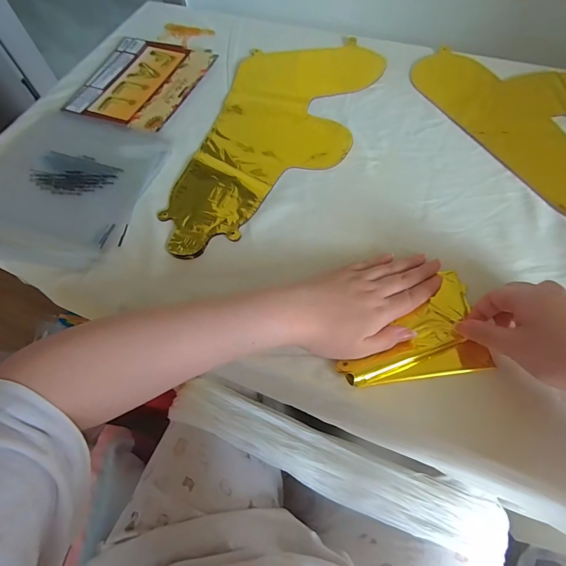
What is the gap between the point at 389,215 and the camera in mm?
412

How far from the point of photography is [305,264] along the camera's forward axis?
38.0 centimetres

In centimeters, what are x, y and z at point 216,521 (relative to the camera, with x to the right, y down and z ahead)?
(-8.2, 29.4, 43.2)

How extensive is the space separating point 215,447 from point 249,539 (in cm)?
11.8

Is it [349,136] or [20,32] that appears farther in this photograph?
[20,32]

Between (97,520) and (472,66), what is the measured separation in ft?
2.883

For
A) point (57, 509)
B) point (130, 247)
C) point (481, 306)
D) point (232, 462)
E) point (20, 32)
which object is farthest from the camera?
point (20, 32)

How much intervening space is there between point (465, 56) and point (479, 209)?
0.959 ft

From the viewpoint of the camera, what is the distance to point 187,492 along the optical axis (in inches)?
18.26

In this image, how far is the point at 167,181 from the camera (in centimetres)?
44.5

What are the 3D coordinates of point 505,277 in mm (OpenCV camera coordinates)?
(229, -6, 360)

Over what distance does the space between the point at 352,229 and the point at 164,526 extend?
42.7cm

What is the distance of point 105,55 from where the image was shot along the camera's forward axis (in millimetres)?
584

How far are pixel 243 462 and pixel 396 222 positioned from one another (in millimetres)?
396

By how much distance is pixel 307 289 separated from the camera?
32.0 centimetres

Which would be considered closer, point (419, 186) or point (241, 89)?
point (419, 186)

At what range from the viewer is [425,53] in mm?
554

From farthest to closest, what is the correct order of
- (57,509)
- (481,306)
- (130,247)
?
1. (130,247)
2. (481,306)
3. (57,509)

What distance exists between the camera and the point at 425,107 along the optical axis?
1.599 feet

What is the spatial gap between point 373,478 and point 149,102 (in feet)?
2.050

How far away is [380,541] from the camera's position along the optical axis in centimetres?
44.4

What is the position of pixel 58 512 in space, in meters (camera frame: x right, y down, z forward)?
(-0.169, 0.173, 0.264)

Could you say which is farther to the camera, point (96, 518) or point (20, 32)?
point (20, 32)
